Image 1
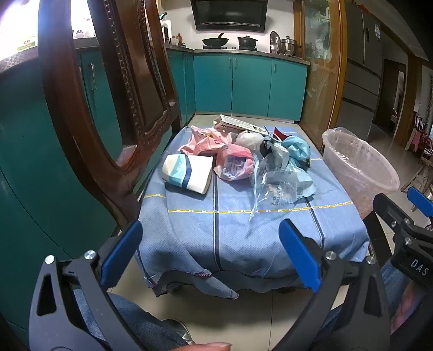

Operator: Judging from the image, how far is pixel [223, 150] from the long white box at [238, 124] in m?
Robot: They're about 0.09 metres apart.
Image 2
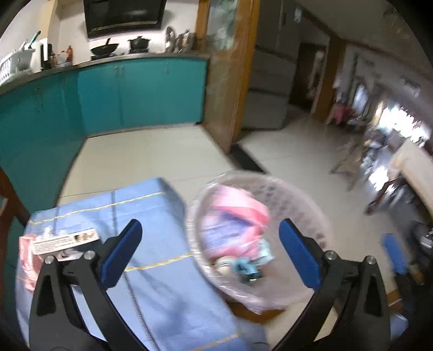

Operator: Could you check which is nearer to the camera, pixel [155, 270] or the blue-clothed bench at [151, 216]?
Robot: That's pixel [155, 270].
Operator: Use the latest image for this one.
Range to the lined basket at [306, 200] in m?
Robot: Looks like 0.32 metres.
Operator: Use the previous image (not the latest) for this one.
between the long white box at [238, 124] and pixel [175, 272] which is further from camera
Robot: The long white box at [238, 124] is deeper.
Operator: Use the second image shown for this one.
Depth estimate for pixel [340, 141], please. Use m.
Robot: That's 2.25 metres.
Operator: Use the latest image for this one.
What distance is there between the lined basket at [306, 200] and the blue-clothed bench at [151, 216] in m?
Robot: They're about 0.33 metres apart.
